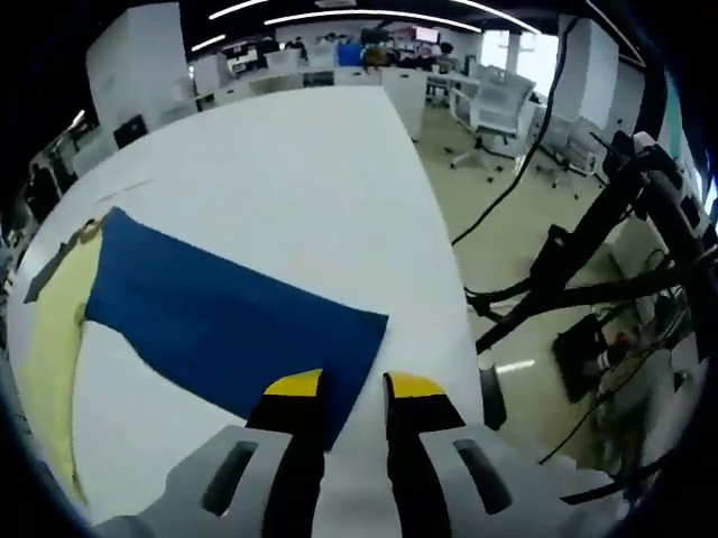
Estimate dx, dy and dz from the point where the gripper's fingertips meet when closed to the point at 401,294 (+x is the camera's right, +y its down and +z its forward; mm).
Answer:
(19, -39, 24)

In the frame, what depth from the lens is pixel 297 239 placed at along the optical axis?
0.603 feet

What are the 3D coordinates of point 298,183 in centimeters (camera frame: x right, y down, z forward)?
(-5.9, -9.2, 23.6)

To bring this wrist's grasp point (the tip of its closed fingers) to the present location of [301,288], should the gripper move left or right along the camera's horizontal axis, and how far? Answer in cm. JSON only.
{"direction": "left", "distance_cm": 4.7}

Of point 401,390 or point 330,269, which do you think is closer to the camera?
point 401,390

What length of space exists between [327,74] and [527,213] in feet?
12.136

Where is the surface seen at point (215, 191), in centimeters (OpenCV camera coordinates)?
(-16.7, -9.5, 24.0)

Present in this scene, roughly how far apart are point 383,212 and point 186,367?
195mm

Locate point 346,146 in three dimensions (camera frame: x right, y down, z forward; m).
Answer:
(-0.012, -0.168, 0.293)

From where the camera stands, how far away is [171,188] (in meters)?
0.263

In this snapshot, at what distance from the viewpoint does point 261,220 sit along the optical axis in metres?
0.201

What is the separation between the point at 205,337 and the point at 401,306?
13.0 centimetres

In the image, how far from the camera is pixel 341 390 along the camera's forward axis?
113mm

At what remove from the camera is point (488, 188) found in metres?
1.524

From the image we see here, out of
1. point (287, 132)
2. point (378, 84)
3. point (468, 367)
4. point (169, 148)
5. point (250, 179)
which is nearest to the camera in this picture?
point (468, 367)

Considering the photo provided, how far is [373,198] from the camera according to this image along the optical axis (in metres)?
0.215

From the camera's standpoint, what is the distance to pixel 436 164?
1.720 meters

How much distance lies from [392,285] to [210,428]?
0.489 ft

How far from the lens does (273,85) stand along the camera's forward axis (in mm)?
1993

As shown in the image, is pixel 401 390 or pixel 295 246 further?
pixel 295 246

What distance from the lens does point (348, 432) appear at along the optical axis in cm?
10.1

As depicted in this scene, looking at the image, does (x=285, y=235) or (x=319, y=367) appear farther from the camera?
(x=285, y=235)

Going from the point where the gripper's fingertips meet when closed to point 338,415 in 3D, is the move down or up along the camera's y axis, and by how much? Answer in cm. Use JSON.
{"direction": "down", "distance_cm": 1.9}

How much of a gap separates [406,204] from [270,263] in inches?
5.09

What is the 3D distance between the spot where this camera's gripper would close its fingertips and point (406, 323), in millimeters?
32

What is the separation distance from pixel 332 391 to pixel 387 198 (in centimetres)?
17.1

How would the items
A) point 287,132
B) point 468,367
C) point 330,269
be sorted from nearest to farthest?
1. point 468,367
2. point 330,269
3. point 287,132
